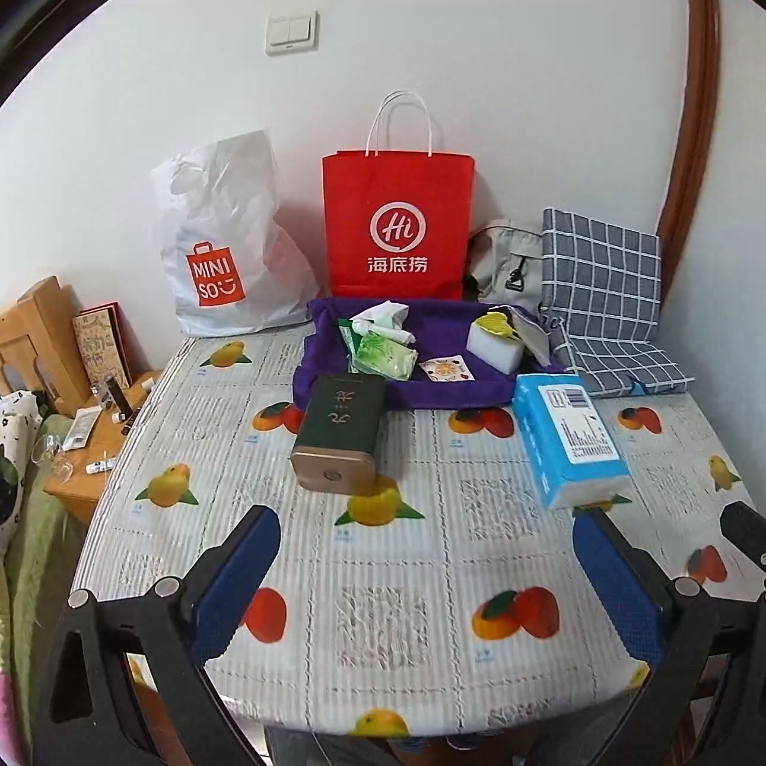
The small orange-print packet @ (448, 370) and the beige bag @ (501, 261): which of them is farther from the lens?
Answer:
The beige bag.
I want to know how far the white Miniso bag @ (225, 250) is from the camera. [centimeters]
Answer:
41.4 cm.
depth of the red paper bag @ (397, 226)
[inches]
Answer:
20.3 in.
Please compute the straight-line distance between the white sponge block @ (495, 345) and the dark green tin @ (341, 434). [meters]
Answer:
0.259 m.
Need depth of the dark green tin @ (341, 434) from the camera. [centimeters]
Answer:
34.3 cm.
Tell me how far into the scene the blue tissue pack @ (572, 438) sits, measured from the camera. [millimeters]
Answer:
365 mm.
